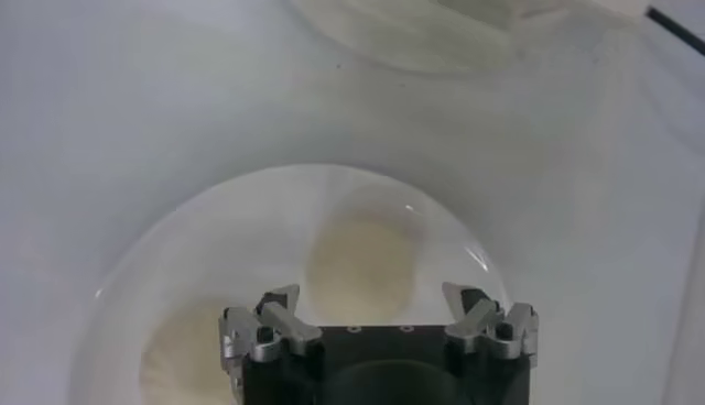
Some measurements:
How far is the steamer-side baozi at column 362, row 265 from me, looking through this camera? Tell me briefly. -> Depth: 10.7 inches.
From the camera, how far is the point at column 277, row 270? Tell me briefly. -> About 10.2 inches.
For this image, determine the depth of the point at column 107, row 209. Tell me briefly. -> Looks like 9.5 inches.
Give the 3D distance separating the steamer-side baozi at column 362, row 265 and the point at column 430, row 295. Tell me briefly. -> Just about 2.4 inches.
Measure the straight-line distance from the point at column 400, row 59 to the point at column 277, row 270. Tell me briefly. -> Just about 7.3 inches.
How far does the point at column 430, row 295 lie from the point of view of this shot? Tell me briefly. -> It's about 11.2 inches away.
